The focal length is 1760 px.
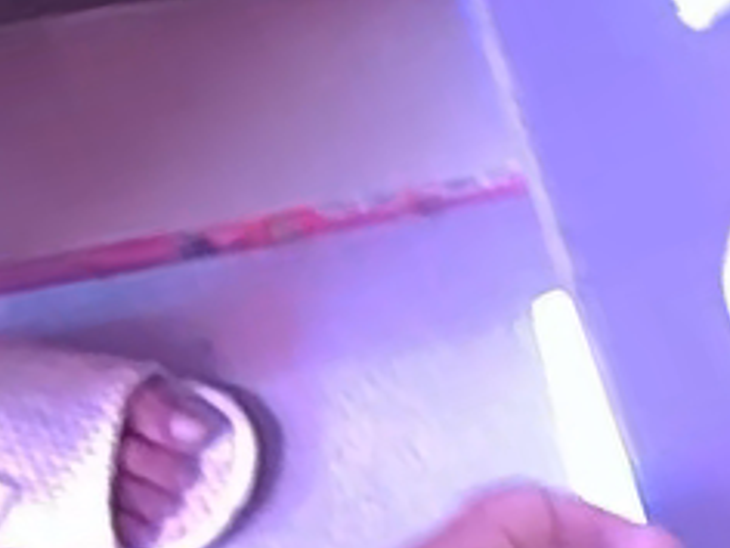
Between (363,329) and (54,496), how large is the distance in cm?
18.3

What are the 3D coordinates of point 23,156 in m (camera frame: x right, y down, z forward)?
(-0.139, -0.048, 0.723)

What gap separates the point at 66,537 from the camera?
31.91 inches

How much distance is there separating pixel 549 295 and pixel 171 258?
7.55 inches

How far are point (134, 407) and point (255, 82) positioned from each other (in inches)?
7.69

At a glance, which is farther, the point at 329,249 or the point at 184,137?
the point at 329,249

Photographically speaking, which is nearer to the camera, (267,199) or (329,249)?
(267,199)

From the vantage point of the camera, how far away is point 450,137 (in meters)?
0.714

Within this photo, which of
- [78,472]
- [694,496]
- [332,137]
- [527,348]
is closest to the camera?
[694,496]

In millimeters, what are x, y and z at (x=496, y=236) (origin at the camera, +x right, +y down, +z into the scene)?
(67, -19, 903)

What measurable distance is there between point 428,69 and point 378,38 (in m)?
0.023

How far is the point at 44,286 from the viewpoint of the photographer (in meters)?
0.885

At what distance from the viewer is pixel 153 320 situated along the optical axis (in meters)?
0.889

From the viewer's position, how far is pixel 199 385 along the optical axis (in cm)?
85.8

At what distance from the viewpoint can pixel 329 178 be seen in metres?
0.736

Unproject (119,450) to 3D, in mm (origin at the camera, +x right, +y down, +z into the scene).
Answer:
(-114, 82, 815)

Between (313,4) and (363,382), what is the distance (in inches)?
9.92

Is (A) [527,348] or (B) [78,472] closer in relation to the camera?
(B) [78,472]

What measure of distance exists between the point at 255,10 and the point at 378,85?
57mm

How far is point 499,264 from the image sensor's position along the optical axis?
2.947ft

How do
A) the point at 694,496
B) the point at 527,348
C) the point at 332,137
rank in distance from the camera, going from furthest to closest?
the point at 527,348, the point at 332,137, the point at 694,496

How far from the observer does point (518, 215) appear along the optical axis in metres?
0.908

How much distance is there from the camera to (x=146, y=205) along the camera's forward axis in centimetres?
74.9
